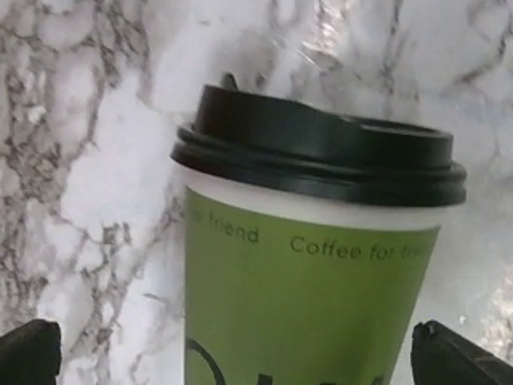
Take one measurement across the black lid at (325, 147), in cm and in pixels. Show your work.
Physical size ~ 2.1 cm
Edge pixels: (313, 196), (334, 114)
Apparent size = sqrt((334 - 313)**2 + (196 - 114)**2) = 85 px
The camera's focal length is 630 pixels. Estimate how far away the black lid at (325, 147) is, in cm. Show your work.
Distance = focal length * physical size / apparent size = 630 * 2.1 / 85 = 15.6 cm
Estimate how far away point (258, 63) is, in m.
0.240
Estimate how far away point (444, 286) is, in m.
0.244
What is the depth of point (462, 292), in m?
0.244
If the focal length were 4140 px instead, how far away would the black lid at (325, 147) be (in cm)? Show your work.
Distance = focal length * physical size / apparent size = 4140 * 2.1 / 85 = 102.3 cm
